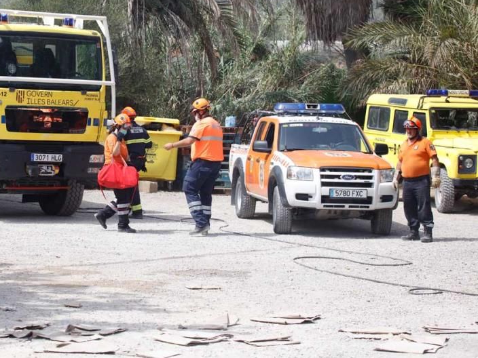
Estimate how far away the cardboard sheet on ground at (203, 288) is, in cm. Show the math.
Edges: (186, 287), (221, 287)
Real size ≈ 34.4 cm
Apparent size = 221 - 186 = 35 px
Focal length ≈ 1800 px
Distance = focal length · real size / apparent size = 1800 · 34.4 / 35 = 1769.1 cm
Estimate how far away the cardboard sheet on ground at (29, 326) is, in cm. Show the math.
Edges: (15, 327), (48, 326)
Real size ≈ 25.6 cm
Apparent size = √((48 - 15)² + (327 - 326)²) = 33 px
Distance = focal length · real size / apparent size = 1800 · 25.6 / 33 = 1396.4 cm
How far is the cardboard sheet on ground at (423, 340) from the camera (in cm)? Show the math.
Edges: (403, 337), (447, 341)
Real size ≈ 34.0 cm
Apparent size = √((447 - 403)² + (341 - 337)²) = 44 px
Distance = focal length · real size / apparent size = 1800 · 34.0 / 44 = 1390.9 cm
